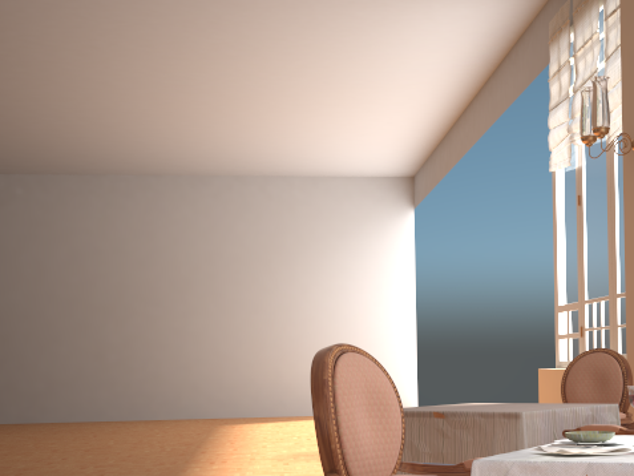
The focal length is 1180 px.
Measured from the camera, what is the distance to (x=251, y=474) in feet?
31.1

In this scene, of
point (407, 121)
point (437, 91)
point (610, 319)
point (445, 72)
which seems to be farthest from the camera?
point (407, 121)

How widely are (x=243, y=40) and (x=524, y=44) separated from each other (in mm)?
2698

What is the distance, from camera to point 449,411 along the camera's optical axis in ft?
15.4

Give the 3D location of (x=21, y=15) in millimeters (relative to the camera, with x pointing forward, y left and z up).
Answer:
(11041, 2568, 1935)

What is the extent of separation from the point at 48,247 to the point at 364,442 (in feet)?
57.1

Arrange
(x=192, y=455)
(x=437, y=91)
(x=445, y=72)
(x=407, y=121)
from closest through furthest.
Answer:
(x=192, y=455) < (x=445, y=72) < (x=437, y=91) < (x=407, y=121)

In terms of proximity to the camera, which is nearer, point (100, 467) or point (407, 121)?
point (100, 467)

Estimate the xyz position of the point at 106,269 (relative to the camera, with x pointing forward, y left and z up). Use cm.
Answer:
(1974, 338, -53)

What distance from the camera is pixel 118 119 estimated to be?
609 inches

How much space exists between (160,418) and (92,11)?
9.95m

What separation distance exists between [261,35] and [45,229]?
9215 mm

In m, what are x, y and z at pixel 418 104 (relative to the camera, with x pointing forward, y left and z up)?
(14.51, -1.23, 1.62)

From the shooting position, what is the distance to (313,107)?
48.2 ft

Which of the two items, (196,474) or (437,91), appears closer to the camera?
(196,474)

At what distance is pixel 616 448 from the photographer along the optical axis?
237 cm

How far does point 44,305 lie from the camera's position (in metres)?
19.6

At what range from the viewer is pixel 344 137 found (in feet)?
54.6

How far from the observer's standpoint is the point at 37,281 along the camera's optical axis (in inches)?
775

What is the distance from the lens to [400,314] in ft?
65.1

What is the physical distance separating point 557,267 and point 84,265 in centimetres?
1168

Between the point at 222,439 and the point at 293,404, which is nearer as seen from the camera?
the point at 222,439

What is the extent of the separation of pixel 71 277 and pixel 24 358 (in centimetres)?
149
